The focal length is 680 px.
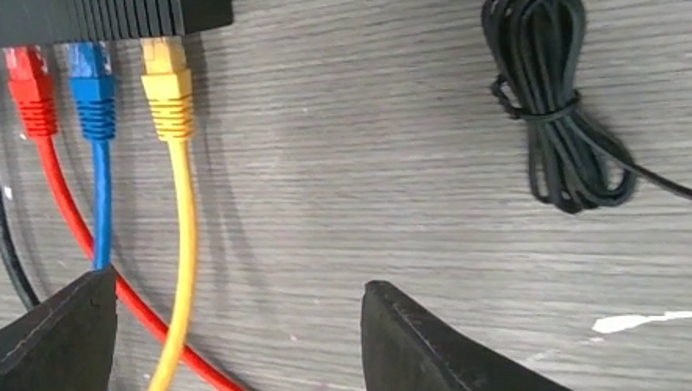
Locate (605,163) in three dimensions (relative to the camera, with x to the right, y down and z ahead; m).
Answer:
(0.064, -0.008, 0.181)

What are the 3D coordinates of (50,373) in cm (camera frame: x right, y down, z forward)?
(-4.5, 2.7, 9.6)

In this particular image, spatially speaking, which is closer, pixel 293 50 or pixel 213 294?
pixel 293 50

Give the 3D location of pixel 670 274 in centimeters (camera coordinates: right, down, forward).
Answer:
(8.6, 2.2, 19.6)

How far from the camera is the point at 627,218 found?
19.4 cm

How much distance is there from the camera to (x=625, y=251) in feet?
0.647

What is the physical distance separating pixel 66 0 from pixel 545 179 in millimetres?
145

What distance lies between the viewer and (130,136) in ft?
0.775

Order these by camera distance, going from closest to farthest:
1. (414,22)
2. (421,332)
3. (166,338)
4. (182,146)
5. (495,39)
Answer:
1. (421,332)
2. (495,39)
3. (414,22)
4. (182,146)
5. (166,338)

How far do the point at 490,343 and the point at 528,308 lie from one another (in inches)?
0.68

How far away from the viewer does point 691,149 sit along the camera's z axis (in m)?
0.184

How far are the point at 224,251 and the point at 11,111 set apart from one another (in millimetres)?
102

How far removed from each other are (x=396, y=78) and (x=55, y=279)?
0.561ft

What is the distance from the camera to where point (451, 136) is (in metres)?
0.201

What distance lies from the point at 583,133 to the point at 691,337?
0.071m

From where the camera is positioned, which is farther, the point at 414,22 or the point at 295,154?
the point at 295,154

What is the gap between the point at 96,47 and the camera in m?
0.209

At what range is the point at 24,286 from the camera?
265 mm

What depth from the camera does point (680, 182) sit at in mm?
187

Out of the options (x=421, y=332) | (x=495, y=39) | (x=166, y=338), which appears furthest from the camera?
(x=166, y=338)

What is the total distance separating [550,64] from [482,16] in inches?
0.82

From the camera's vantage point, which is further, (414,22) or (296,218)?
(296,218)

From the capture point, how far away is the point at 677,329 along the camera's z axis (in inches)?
7.88
